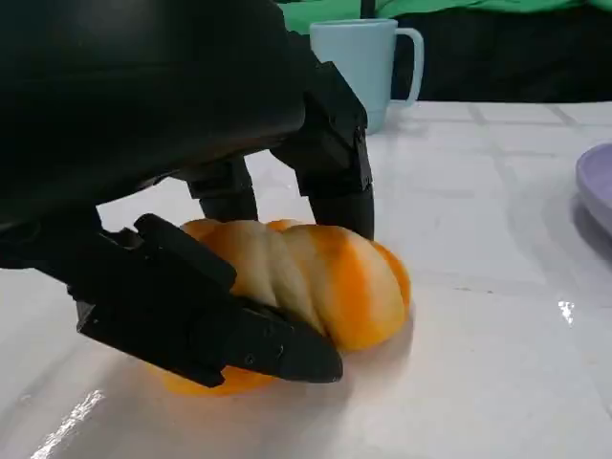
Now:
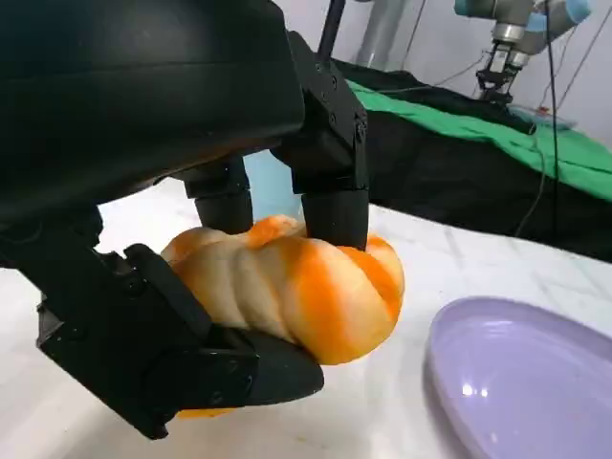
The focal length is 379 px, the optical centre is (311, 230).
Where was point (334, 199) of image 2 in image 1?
moved
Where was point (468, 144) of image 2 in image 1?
[557, 15]
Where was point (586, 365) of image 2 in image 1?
out of view
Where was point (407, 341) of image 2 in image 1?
[545, 201]
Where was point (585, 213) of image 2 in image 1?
out of view
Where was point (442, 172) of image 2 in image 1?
[529, 58]
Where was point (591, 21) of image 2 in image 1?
out of view
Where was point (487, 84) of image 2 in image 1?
out of view
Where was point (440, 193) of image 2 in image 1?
[531, 83]
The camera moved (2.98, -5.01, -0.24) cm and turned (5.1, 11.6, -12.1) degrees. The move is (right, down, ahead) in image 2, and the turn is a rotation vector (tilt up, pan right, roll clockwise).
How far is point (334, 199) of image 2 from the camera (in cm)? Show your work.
In image 1: it moved, so can't triangulate
Depth ≈ 12.9 cm
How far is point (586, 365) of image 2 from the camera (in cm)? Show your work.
In image 1: out of view, so can't triangulate
Depth ≈ 27.9 cm
